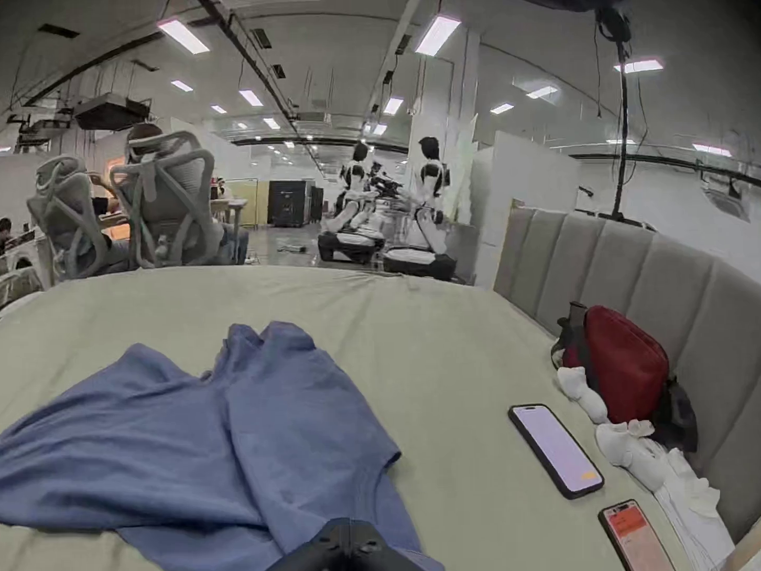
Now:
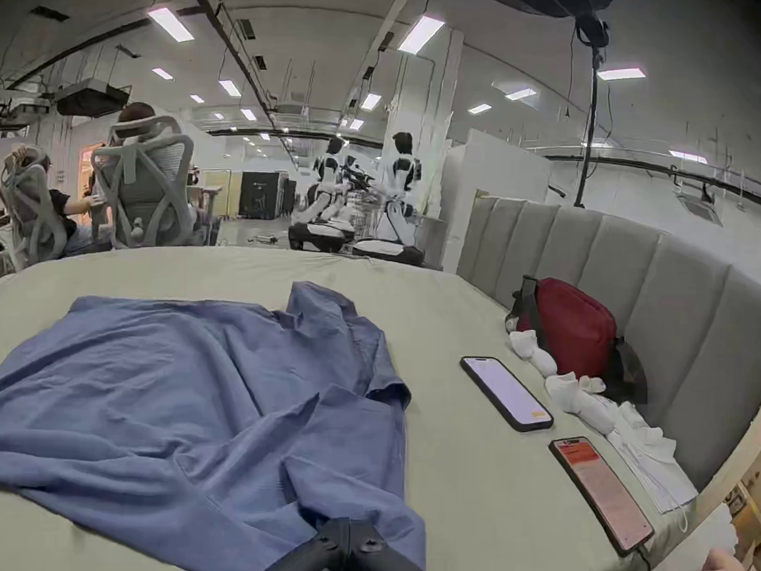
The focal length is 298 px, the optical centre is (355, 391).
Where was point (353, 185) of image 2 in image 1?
[381, 192]
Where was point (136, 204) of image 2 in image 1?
[159, 221]
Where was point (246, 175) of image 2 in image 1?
[272, 184]
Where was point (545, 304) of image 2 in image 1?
[595, 337]
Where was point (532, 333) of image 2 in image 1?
[581, 370]
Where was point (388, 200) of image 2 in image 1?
[417, 207]
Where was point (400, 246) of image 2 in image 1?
[431, 254]
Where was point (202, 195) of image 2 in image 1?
[227, 209]
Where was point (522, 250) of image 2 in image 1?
[565, 269]
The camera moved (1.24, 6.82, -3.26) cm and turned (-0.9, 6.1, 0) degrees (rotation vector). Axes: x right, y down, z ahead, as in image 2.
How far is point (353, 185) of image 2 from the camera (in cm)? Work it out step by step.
Match in image 1: (381, 192)
Lens distortion: too large to triangulate
Estimated depth ≈ 280.8 cm
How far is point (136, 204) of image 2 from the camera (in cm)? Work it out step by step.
Match in image 1: (159, 221)
Lens distortion: too large to triangulate
Estimated depth ≈ 94.4 cm
